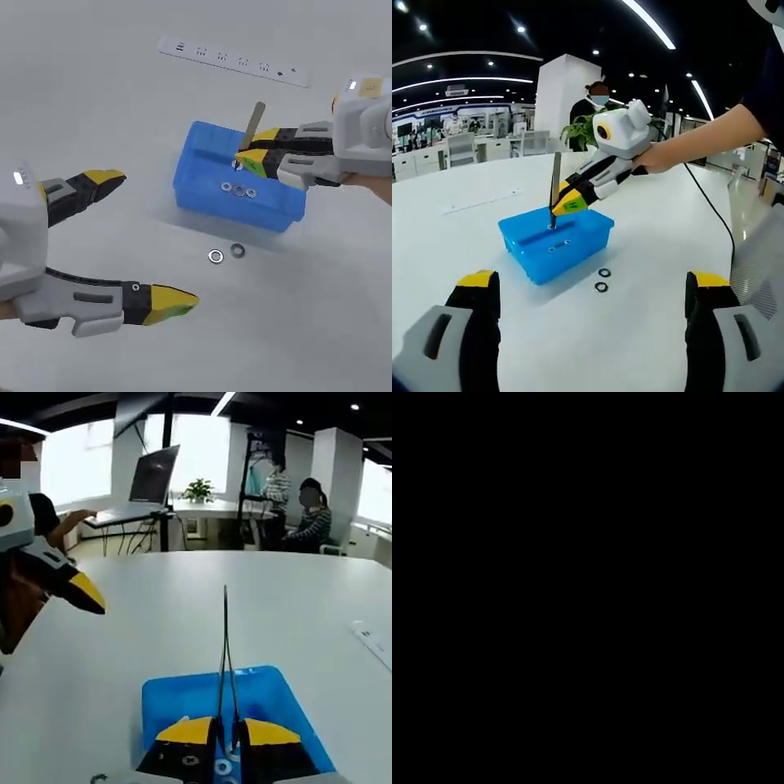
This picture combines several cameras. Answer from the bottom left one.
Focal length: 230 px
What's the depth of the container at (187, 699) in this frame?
18.5 cm

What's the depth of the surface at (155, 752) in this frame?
6.6 cm

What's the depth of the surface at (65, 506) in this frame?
378.9 cm

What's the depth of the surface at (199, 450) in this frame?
367.3 cm

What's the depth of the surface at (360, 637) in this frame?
30.6 cm

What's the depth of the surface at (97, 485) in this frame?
379.6 cm

